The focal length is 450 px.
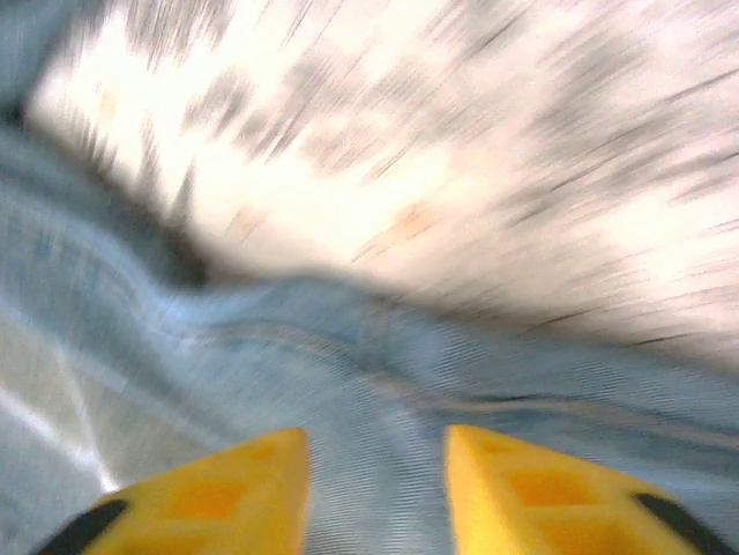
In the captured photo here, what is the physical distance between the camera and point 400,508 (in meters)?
0.162

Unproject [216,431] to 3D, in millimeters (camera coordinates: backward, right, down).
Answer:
(-185, -64, 64)

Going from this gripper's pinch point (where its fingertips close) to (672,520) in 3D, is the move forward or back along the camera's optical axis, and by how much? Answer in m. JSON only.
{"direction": "back", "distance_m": 0.036}

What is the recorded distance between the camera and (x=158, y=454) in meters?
0.201

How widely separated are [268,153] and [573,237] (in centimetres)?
9.9

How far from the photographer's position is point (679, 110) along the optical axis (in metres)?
0.109

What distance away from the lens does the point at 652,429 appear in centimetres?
12.5

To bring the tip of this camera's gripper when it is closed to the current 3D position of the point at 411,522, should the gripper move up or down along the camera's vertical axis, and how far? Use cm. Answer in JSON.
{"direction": "down", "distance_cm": 5.3}

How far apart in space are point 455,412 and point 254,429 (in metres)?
0.082

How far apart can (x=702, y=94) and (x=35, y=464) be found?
324 mm

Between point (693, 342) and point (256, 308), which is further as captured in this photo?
point (256, 308)

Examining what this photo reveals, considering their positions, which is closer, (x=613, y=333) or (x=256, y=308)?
(x=613, y=333)

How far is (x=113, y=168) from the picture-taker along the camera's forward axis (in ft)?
0.577

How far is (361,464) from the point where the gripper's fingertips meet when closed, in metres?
0.078

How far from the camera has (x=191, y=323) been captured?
0.577 feet

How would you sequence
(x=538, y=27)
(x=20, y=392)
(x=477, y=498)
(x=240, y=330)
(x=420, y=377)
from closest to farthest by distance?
(x=477, y=498)
(x=538, y=27)
(x=420, y=377)
(x=240, y=330)
(x=20, y=392)

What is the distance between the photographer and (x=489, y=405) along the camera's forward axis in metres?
0.142

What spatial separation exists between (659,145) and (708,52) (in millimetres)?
22

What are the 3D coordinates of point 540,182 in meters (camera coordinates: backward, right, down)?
(-0.124, 0.046, -0.026)

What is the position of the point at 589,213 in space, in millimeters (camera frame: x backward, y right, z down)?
(-121, 58, -17)

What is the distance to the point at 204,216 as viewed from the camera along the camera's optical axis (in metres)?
0.165

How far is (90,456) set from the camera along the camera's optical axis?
0.721ft

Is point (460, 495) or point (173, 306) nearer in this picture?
point (460, 495)

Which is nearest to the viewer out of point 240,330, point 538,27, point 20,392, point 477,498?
point 477,498

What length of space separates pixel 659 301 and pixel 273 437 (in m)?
0.104

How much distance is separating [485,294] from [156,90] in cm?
13.6

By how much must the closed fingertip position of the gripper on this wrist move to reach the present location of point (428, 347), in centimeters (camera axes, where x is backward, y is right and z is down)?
(-5.2, 1.7, -1.3)
